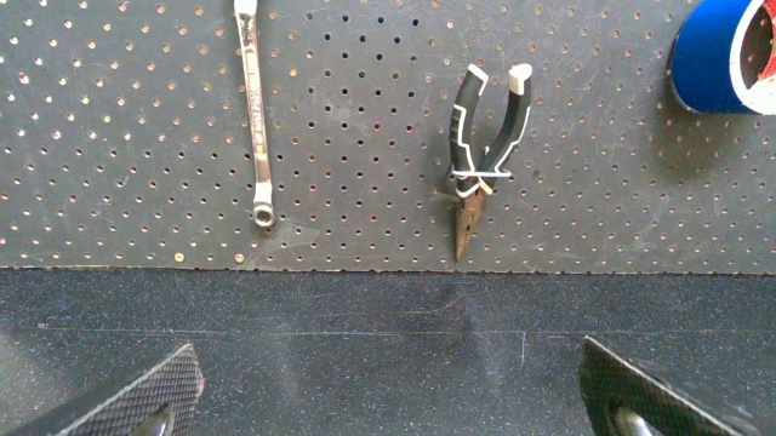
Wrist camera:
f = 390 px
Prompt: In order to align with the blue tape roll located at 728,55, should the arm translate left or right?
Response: right

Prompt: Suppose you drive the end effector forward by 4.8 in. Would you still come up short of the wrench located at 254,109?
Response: yes

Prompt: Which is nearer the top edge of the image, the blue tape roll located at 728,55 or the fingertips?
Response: the blue tape roll located at 728,55

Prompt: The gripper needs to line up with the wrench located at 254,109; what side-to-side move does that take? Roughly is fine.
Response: 4 in left

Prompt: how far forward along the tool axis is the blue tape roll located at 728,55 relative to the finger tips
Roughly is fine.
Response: about 9 in

